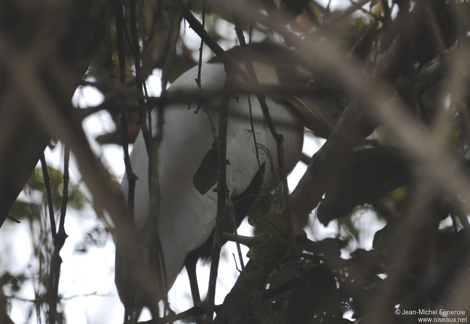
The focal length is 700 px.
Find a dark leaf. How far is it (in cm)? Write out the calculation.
Location: (363, 180)
Edges: (317, 214), (405, 152)
Size in pixels = sqrt((405 - 317)^2 + (214 - 152)^2) = 108 px
Physical size ≈ 13.7 cm
Depth = focal length * physical size / size in pixels = 700 * 13.7 / 108 = 88.8 cm
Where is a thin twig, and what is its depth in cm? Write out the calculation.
Location: (267, 119)
Edges: (235, 14), (290, 226)
Size in pixels = sqrt((290 - 235)^2 + (226 - 14)^2) = 219 px
Physical size ≈ 28.7 cm
Depth = focal length * physical size / size in pixels = 700 * 28.7 / 219 = 91.7 cm
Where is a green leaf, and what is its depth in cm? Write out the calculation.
Location: (268, 224)
Edges: (248, 217), (287, 229)
Size in pixels = sqrt((287 - 248)^2 + (229 - 217)^2) = 41 px
Physical size ≈ 5.2 cm
Depth = focal length * physical size / size in pixels = 700 * 5.2 / 41 = 88.8 cm
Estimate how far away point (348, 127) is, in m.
0.990
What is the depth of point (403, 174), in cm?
88.2
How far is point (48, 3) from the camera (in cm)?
65.2
